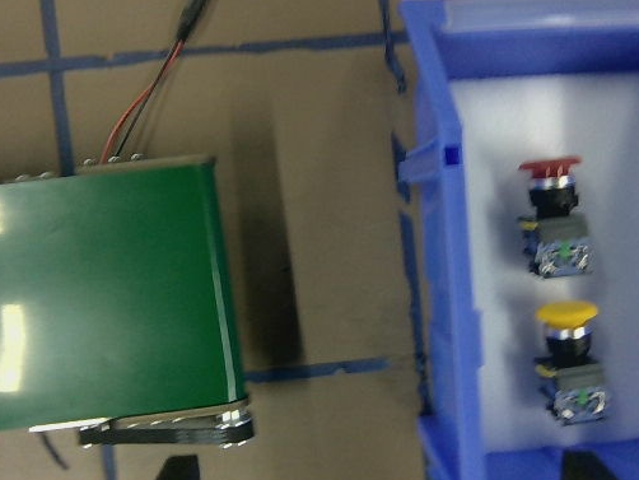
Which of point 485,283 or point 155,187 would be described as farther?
point 485,283

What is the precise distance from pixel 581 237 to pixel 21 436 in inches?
16.60

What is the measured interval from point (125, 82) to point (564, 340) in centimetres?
35.0

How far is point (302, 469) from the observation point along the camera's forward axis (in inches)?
17.53

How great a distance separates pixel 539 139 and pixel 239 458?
317mm

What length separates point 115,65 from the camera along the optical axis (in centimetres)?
42.7

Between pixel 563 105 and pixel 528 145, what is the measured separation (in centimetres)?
3.6

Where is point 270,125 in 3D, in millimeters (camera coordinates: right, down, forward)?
(-35, -83, 430)

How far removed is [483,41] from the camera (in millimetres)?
365

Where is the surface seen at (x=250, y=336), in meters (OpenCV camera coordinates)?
(-0.051, 0.072, 0.438)

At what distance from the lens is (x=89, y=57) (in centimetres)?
42.6

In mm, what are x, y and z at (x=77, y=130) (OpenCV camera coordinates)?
(-173, -78, 429)

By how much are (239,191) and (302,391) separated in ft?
0.51

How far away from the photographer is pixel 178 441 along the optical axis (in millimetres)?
378

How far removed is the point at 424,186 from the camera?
0.42 meters

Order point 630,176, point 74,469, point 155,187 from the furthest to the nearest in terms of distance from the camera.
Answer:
1. point 74,469
2. point 630,176
3. point 155,187

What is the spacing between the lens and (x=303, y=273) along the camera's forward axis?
43.6 centimetres

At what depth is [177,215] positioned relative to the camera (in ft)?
1.20

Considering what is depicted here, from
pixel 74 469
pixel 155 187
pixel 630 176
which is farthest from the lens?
pixel 74 469

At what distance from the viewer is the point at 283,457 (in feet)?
1.46

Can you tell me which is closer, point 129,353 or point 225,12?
point 129,353

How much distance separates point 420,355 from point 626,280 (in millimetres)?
155

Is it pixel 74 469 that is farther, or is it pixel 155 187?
pixel 74 469
